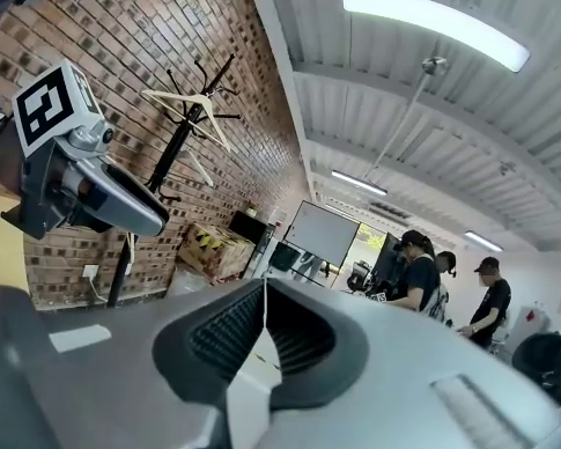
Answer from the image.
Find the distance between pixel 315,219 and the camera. About 3.23 m.
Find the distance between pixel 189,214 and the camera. About 1.22 m.
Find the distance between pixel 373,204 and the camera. About 4.27 m.
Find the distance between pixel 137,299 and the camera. About 1.06 m.
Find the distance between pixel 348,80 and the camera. About 1.40 m.
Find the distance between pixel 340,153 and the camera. About 3.10 m.
